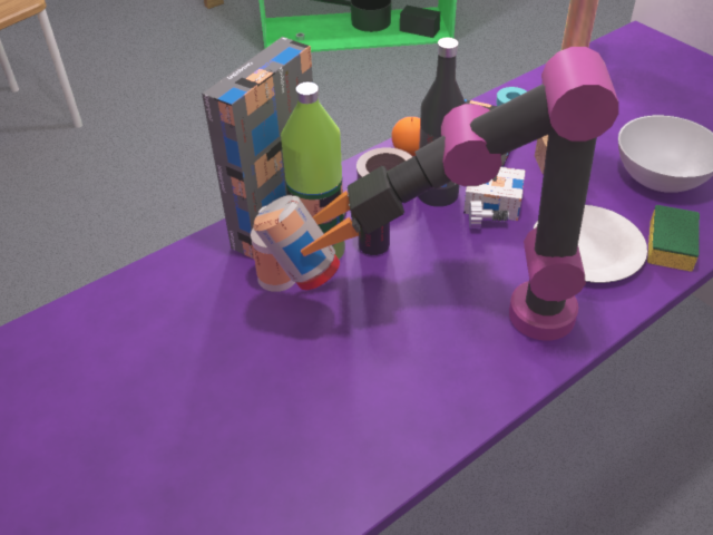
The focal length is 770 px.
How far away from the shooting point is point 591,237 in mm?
1306

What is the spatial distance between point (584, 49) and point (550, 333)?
42.6 cm

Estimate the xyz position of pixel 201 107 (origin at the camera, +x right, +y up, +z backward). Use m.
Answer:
(-0.561, 0.578, -2.797)

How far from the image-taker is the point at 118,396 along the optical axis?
1.101 metres

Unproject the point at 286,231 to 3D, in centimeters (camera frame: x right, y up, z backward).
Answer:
(-9.4, 4.9, -104.7)

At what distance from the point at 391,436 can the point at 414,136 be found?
61.6 centimetres

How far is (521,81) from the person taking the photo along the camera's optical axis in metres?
1.667

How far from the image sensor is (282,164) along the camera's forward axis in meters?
1.247

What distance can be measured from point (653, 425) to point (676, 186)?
713 mm

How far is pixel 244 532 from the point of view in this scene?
95.2cm

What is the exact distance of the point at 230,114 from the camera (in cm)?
109.1

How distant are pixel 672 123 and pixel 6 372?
1.224 metres

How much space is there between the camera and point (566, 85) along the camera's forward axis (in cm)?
86.5

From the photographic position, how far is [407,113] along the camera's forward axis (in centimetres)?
274.7

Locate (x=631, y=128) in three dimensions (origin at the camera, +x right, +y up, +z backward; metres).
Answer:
(0.515, 0.260, -1.434)

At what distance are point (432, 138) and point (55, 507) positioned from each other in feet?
2.570

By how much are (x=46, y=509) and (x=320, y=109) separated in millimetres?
642

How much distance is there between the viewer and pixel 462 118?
1.025m
